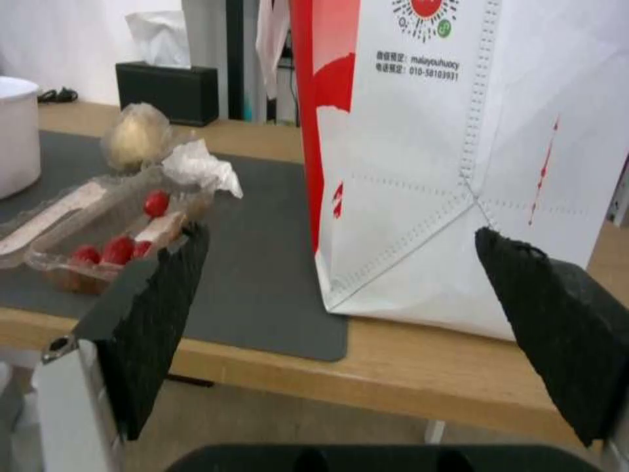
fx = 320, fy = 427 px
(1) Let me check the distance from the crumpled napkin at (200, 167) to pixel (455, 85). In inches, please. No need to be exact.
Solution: 14 in.
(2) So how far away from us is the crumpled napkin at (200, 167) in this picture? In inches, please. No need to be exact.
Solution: 19 in.
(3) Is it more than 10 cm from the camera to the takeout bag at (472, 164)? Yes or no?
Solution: Yes.
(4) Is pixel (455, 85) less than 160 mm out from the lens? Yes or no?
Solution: No.
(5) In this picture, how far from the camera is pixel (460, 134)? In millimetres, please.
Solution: 230 mm.
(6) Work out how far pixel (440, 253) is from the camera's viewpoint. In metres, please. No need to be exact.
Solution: 0.26 m.
